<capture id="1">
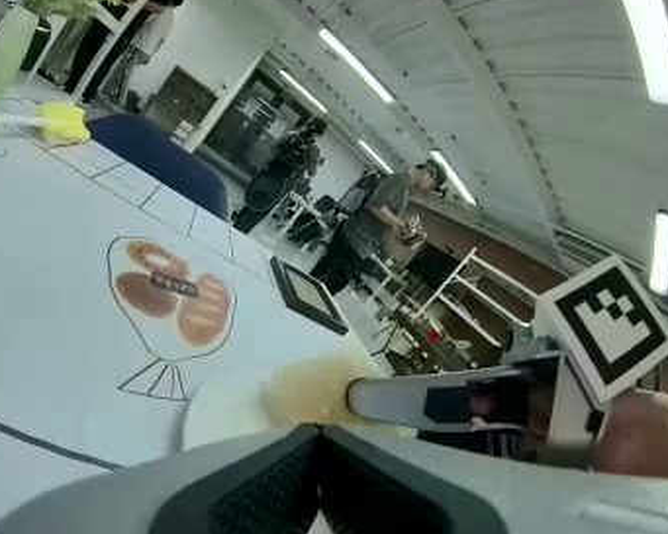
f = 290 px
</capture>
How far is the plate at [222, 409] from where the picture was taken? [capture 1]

Looks like 15.8 cm.

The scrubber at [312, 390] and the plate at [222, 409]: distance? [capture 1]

Around 6.2 cm, point to point.

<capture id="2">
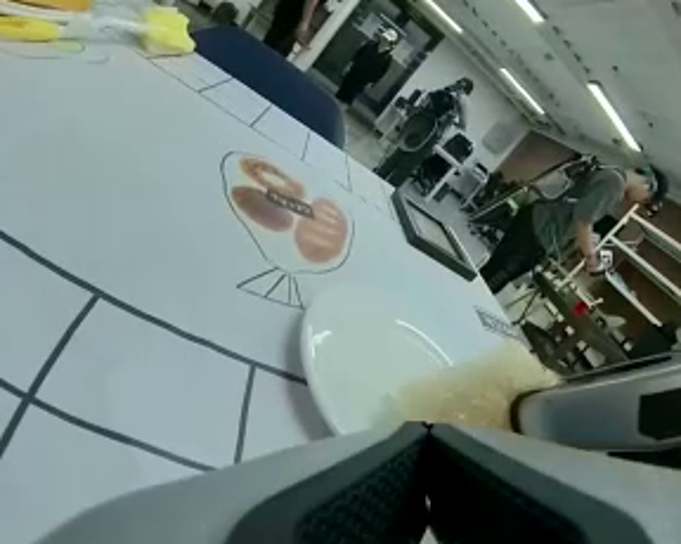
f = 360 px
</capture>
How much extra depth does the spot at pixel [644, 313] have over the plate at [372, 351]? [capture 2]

My estimate is 270.6 cm.

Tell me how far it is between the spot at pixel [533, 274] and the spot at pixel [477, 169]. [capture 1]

My estimate is 177.2 cm.

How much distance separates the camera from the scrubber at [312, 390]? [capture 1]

Roughly 19.2 cm from the viewpoint.

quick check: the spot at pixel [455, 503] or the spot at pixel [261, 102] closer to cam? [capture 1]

Should be the spot at pixel [455, 503].

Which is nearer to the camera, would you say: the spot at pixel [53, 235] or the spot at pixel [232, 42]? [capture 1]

The spot at pixel [53, 235] is in front.

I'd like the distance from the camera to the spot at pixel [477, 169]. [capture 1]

I'd estimate 406.6 cm.

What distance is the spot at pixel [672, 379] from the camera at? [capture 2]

10.0 cm, roughly.

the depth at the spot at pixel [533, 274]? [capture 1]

397.5 cm or so.

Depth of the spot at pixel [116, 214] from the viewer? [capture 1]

Roughly 26.3 cm from the viewpoint.

